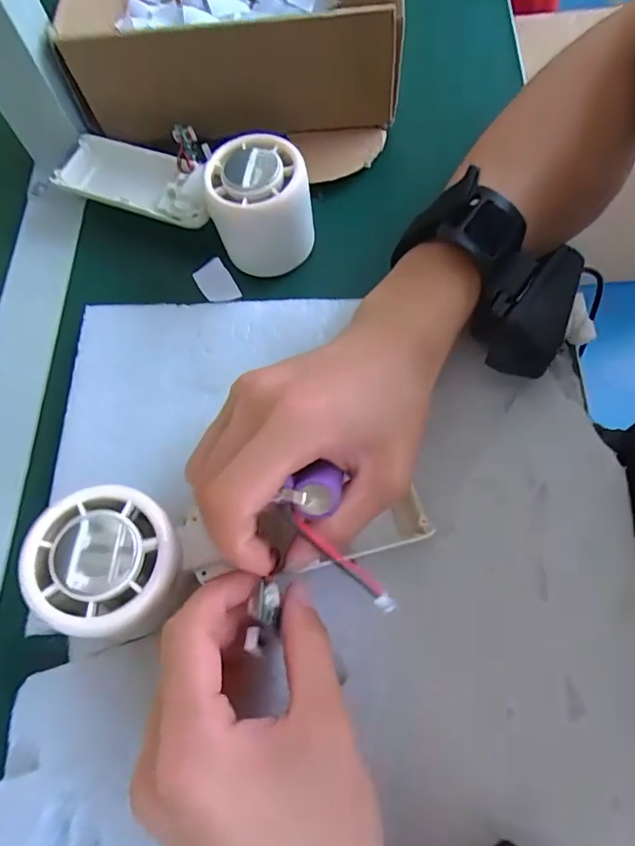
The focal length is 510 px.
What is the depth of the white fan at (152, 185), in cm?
29.8
